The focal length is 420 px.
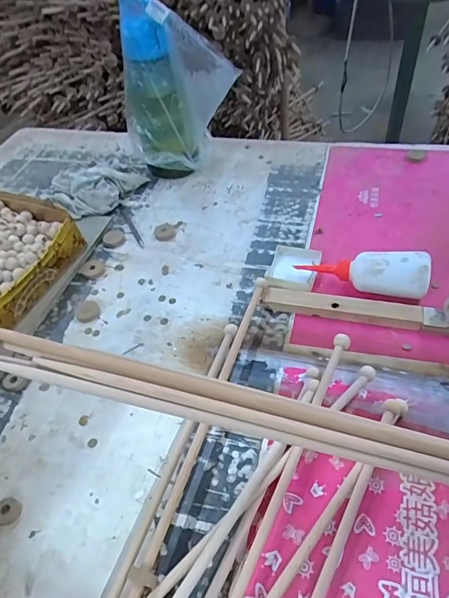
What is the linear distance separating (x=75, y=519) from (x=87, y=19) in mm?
1285

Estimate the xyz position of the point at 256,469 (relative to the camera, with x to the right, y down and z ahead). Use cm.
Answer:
(3.3, 17.6, 42.1)

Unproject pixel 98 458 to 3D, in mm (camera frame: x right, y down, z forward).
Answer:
(-139, 178, 465)

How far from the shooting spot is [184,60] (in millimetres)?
694

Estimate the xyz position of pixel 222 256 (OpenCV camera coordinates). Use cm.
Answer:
(-0.2, -6.7, 67.1)

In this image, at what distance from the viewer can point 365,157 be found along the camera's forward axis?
2.575ft

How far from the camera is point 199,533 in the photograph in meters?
0.40

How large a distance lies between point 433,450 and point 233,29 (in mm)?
1184

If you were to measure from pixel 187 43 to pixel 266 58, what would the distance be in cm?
58.4

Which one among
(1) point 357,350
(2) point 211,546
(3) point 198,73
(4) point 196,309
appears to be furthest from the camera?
(3) point 198,73

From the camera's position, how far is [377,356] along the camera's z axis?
505 mm

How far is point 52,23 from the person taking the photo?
4.200 feet

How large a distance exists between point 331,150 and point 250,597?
764mm

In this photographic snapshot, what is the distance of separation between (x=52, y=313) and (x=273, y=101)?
105.1cm

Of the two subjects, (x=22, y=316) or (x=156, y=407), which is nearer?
(x=156, y=407)

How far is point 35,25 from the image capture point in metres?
1.30

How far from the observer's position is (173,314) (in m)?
0.60

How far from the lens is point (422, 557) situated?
35.8cm

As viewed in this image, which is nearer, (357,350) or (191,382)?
(191,382)

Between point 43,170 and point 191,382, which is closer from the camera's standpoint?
point 191,382

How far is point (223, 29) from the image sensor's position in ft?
3.69

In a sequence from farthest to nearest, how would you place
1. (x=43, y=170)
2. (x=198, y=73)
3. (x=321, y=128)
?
1. (x=321, y=128)
2. (x=43, y=170)
3. (x=198, y=73)

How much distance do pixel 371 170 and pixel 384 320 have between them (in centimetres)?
35.2
